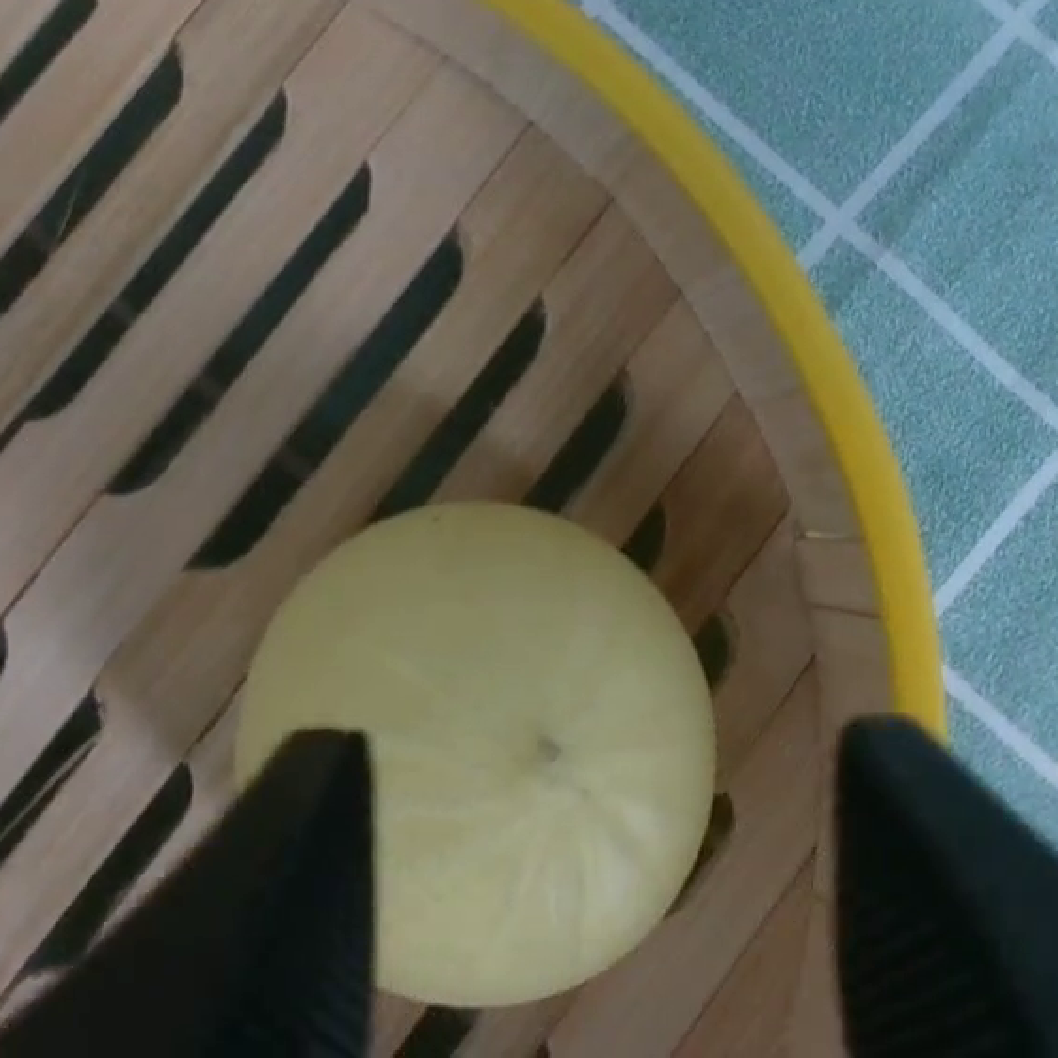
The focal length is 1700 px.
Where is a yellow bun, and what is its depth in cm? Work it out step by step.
Position in the image: (496, 701)
Edges: (344, 541), (631, 949)
Size in the image = √((631 - 344)² + (949 - 541)²) = 499 px
Actual size ≈ 5.3 cm
Depth = focal length · actual size / size in the image = 1700 · 5.3 / 499 = 18.1 cm
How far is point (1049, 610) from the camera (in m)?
0.25
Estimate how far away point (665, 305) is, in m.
0.22
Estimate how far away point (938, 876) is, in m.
0.09
